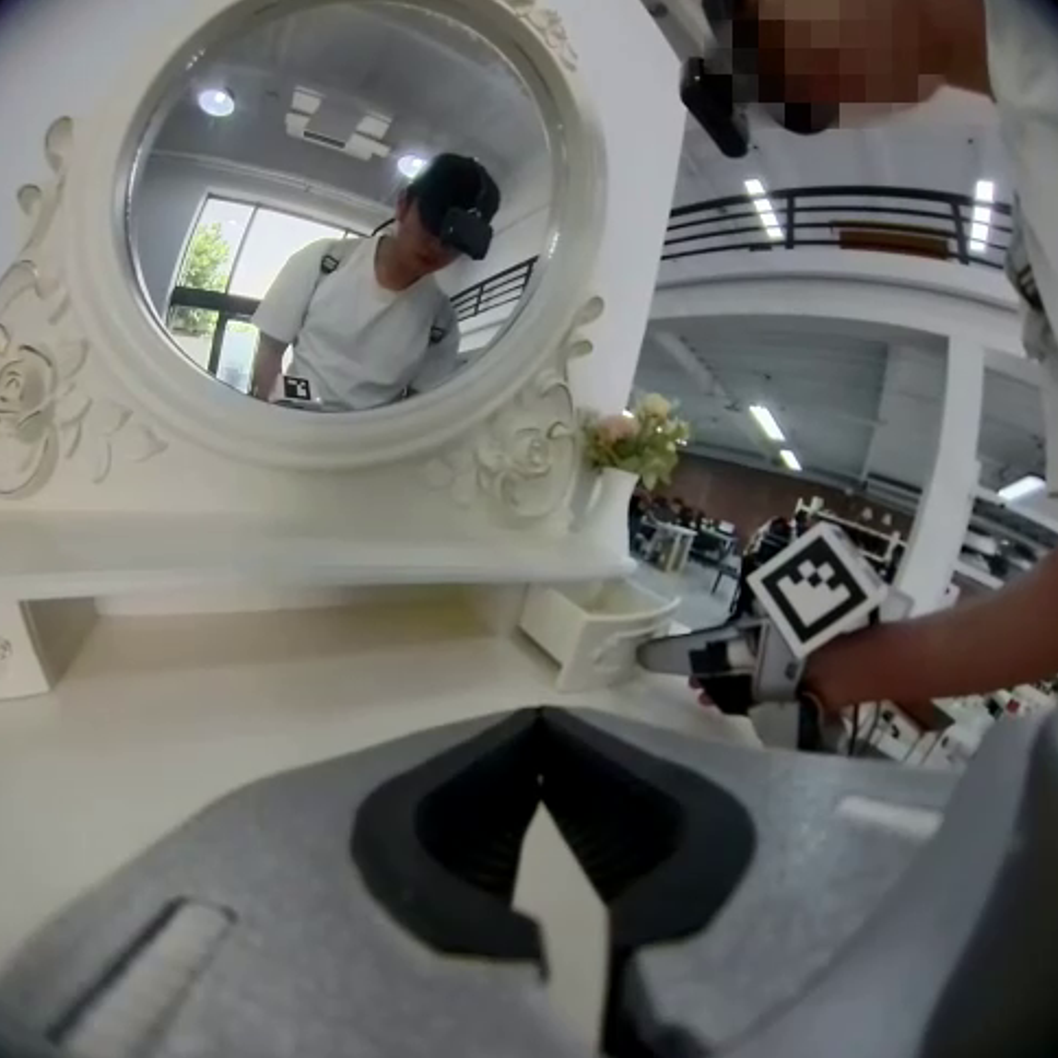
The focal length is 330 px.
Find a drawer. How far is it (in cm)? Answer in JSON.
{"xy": [591, 628], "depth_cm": 26.1}
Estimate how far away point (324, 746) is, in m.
0.161
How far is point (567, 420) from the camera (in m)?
0.417
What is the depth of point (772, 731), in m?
0.190
